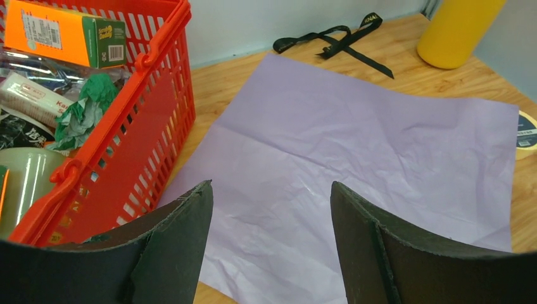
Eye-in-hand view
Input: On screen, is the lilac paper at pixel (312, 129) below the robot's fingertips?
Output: No.
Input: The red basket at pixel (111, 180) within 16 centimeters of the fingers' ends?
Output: no
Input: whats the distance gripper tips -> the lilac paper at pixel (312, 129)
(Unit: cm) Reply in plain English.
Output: Distance from the claw tips to the lilac paper is estimated at 42.7 centimeters.
